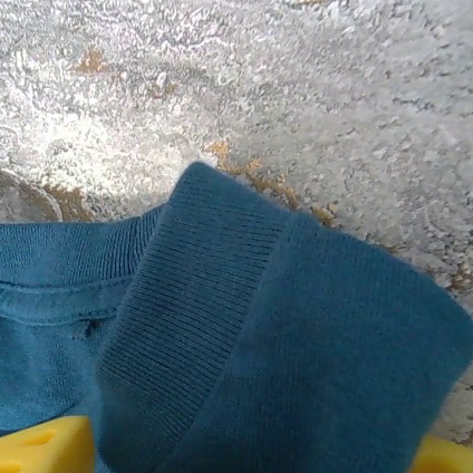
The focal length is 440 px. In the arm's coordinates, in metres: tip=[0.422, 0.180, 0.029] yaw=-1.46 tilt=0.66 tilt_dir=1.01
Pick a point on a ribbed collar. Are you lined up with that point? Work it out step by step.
Ribbed collar: pixel (182, 301)
Spot straight below the gripper: (199, 433)
Offset right in the picture ≈ 0.002 m
Offset up in the picture ≈ 0.029 m
Picture right, in the arm's axes = (cos(yaw), sin(yaw)) = (cos(-1.46), sin(-1.46)) = (0.111, -0.994)
Picture up, in the arm's axes = (-sin(yaw), cos(yaw)) = (0.994, 0.111)
Move = offset right × picture right + offset up × picture up = 0.002 × (0.111, -0.994) + 0.029 × (0.994, 0.111) = (0.029, 0.001) m
Goal = tip + move = (0.422, 0.180) + (0.029, 0.001) = (0.451, 0.181) m
Length of the move = √(0.029² + 0.001²) = 0.029 m
Lined up (within 0.02 m)? 0.029 ≥ 0.02, so no
